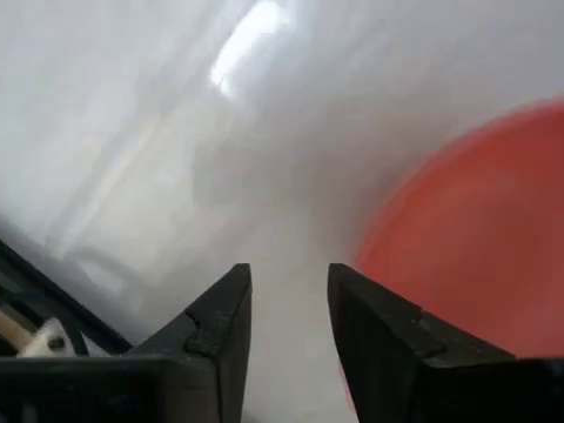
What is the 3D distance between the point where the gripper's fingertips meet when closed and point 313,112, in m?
0.101

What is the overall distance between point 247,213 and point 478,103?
0.403ft

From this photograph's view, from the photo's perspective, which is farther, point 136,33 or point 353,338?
point 136,33

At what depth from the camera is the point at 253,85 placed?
0.590 ft

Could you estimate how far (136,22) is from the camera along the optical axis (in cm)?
17.1

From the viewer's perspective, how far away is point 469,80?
183 mm

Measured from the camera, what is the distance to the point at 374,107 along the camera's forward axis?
18.5cm

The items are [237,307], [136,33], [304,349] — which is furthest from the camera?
[304,349]

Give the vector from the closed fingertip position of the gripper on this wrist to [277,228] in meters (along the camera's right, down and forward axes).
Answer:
(-0.005, -0.011, 0.091)

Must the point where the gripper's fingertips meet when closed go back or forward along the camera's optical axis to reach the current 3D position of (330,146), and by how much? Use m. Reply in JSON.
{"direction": "forward", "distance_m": 0.079}

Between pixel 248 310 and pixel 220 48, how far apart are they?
131 mm

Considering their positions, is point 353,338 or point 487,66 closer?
point 353,338

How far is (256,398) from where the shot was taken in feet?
0.761

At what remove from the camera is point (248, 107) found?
0.598 feet

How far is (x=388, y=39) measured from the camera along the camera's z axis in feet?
0.579

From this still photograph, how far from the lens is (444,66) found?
0.592 ft

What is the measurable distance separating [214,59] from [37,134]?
9.8cm

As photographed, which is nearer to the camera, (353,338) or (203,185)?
(353,338)

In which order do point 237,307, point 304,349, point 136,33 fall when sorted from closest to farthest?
point 237,307 → point 136,33 → point 304,349

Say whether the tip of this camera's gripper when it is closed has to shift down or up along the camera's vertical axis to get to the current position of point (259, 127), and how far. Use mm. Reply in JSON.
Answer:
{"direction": "up", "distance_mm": 61}

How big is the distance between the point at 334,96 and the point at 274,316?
122 millimetres

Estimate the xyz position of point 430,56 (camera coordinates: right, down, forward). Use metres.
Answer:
(0.068, -0.071, 0.179)

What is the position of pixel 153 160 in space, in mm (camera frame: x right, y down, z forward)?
(-65, -26, 188)

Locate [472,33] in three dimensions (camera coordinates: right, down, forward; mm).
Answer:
(85, -80, 177)

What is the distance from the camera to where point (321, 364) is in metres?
0.225

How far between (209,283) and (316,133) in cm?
9.9
